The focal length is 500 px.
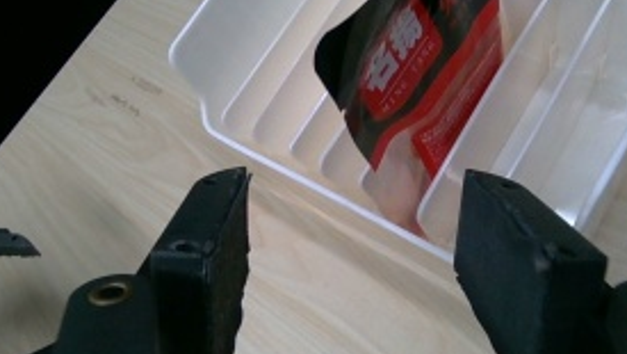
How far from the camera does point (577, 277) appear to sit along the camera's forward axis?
6.9 cm

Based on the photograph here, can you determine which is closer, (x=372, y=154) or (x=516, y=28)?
(x=372, y=154)

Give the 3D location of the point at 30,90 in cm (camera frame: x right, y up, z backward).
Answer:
(-36.2, 11.1, -62.3)

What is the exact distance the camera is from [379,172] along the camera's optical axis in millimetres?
207

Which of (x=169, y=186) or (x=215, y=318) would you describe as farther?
(x=169, y=186)

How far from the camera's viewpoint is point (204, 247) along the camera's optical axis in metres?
0.07

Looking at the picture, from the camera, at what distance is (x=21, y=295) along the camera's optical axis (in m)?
0.39

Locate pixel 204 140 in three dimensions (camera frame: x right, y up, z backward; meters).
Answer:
(-0.083, 0.028, -0.375)

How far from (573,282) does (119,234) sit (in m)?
0.35

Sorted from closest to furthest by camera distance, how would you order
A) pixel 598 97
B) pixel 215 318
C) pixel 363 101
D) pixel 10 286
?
pixel 215 318, pixel 363 101, pixel 598 97, pixel 10 286

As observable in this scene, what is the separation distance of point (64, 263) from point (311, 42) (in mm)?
264

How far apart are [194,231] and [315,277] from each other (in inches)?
8.55

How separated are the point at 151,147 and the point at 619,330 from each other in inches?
14.88

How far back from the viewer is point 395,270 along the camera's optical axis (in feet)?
0.88

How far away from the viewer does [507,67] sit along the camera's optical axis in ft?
0.73

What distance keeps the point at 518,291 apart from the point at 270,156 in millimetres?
210

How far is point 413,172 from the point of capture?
224mm

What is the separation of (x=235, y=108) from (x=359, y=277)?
0.386ft

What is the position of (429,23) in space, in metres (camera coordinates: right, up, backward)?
(0.043, 0.056, -0.182)

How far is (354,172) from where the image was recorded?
0.25m

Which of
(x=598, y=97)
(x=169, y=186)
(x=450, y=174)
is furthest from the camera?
(x=169, y=186)

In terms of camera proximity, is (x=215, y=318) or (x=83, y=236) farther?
(x=83, y=236)

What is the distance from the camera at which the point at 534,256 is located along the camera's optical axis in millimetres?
72
